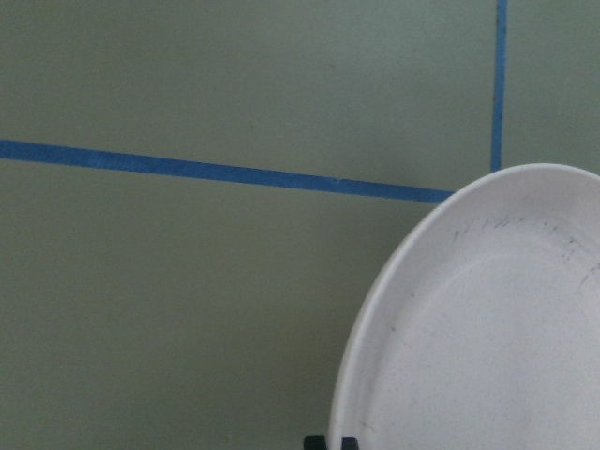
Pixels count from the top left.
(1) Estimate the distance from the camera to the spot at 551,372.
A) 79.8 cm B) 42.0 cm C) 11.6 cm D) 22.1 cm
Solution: D)
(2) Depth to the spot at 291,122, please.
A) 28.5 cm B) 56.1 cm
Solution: A)
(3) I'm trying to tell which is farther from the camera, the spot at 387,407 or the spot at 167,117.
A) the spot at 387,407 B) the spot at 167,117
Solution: B)
